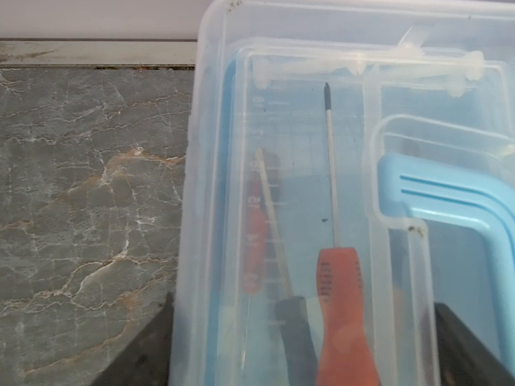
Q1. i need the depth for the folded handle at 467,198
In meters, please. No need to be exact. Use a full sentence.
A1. The photo places the folded handle at 467,198 at a depth of 0.10 m.

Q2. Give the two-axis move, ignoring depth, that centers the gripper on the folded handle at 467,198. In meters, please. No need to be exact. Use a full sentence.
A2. To line the gripper up with the folded handle at 467,198, it should move 0.06 m right and 0.03 m up.

